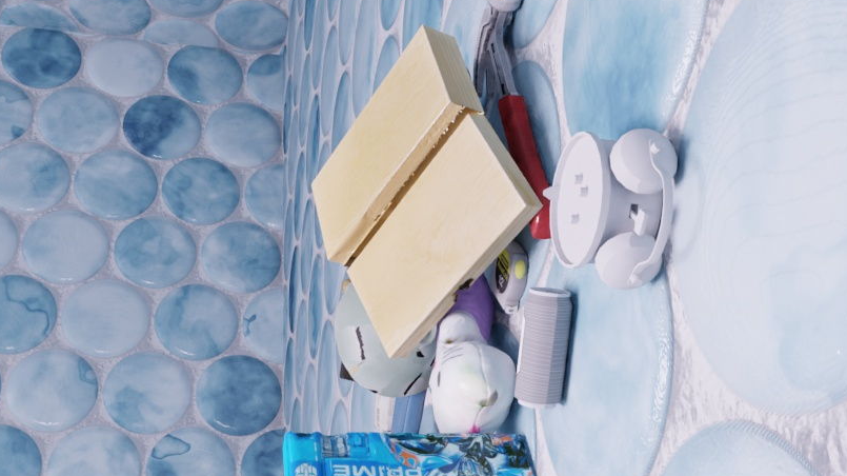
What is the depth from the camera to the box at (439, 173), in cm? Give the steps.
Edge pixels: (430, 29), (393, 356)
Physical span parallel to the image plane ≈ 34.8 cm
Apparent span = √((430 − 393)² + (356 − 29)²) = 329 px
Focal length ≈ 970 px
Distance from the camera = focal length × physical span ÷ apparent span = 970 × 34.8 ÷ 329 = 102.6 cm
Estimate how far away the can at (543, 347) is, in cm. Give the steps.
Edge pixels: (548, 287), (537, 408)
Physical span parallel to the image plane ≈ 11.1 cm
Apparent span = √((548 − 537)² + (408 − 287)²) = 121 px
Distance from the camera = focal length × physical span ÷ apparent span = 970 × 11.1 ÷ 121 = 89.0 cm
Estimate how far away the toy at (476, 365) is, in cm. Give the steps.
Edge pixels: (480, 276), (468, 434)
Physical span parallel to the image plane ≈ 17.2 cm
Apparent span = √((480 − 468)² + (434 − 276)²) = 158 px
Distance from the camera = focal length × physical span ÷ apparent span = 970 × 17.2 ÷ 158 = 105.6 cm
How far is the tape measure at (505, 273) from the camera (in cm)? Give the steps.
Edge pixels: (520, 245), (499, 305)
Physical span parallel to the image plane ≈ 6.9 cm
Apparent span = √((520 − 499)² + (305 − 245)²) = 64 px
Distance from the camera = focal length × physical span ÷ apparent span = 970 × 6.9 ÷ 64 = 104.6 cm
